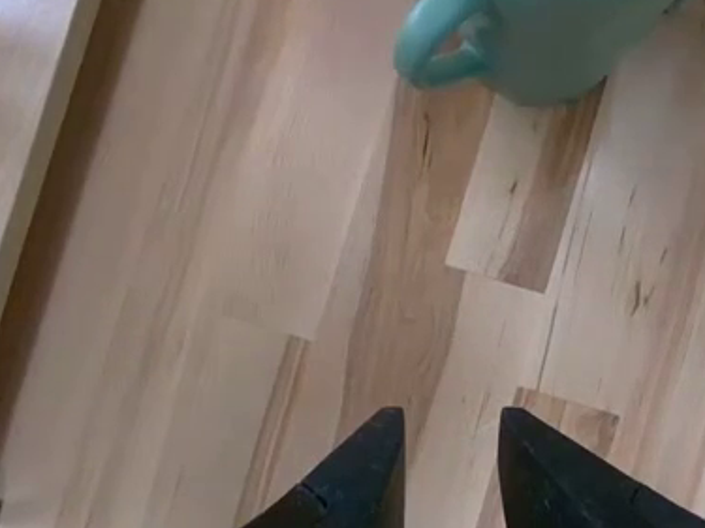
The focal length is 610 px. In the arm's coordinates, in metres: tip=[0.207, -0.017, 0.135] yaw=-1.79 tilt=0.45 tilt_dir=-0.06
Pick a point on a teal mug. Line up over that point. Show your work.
Teal mug: at (548, 34)
Where the gripper would land: (459, 410)
Error right in the image ≈ 0.030 m
Error up in the image ≈ 0.121 m
Image right, in the arm's axes = (cos(yaw), sin(yaw)) = (cos(-1.79), sin(-1.79)) = (-0.217, -0.976)
Image up, in the arm's axes = (-sin(yaw), cos(yaw)) = (0.976, -0.217)
Move = error right × image right + error up × image up = 0.030 × (-0.217, -0.976) + 0.121 × (0.976, -0.217) = (0.112, -0.056) m
Target = tip + move = (0.207, -0.017) + (0.112, -0.056) = (0.319, -0.073) m
Length of the move = √(0.112² + (-0.056)²) = 0.125 m
Already lined up (within 0.02 m)? 0.125 ≥ 0.02, so no
